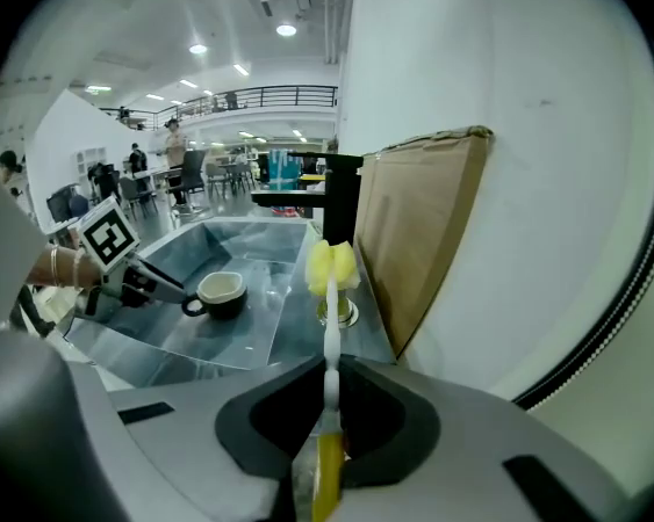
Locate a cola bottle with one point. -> I don't see the cola bottle anywhere in the frame.
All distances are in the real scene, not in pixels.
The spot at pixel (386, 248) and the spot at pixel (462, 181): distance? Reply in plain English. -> Straight-line distance, the spot at pixel (386, 248) to the spot at pixel (462, 181): 16.5 centimetres.
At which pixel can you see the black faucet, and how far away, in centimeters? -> (332, 204), 24.3 centimetres
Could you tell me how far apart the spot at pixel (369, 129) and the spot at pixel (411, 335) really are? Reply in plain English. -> In the real scene, the spot at pixel (369, 129) and the spot at pixel (411, 335) are separated by 63.2 centimetres, point to point.
